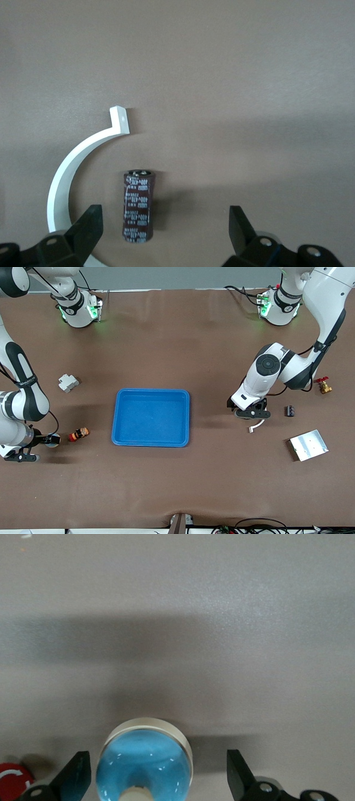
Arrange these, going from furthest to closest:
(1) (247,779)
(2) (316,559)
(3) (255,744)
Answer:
(3) (255,744), (2) (316,559), (1) (247,779)

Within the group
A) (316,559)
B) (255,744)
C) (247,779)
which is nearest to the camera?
(247,779)

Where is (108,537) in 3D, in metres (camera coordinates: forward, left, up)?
(0.135, 0.040, 0.076)

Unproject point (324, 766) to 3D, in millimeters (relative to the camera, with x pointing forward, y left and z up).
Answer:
(161, -102, -69)

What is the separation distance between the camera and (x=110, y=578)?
0.14m

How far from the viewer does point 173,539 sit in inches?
5.34

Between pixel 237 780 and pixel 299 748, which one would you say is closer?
pixel 237 780

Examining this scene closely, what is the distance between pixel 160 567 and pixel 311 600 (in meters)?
0.09

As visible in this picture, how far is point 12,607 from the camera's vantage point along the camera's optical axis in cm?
14.2

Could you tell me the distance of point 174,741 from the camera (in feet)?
0.46

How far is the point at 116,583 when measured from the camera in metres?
0.14

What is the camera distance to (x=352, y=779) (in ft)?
0.53

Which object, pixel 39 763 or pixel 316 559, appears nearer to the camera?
pixel 316 559

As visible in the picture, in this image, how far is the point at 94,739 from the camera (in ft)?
0.52

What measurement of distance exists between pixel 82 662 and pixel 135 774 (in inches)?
3.01

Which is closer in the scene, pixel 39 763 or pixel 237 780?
pixel 237 780

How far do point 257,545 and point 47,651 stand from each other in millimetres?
143

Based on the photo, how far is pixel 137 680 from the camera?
150 millimetres

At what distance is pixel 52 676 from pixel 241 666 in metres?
0.12

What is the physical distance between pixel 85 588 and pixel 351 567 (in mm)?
160

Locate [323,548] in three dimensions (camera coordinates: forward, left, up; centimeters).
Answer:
(13.7, -8.5, 6.9)

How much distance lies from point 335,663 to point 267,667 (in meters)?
0.04

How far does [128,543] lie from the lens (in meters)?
0.14
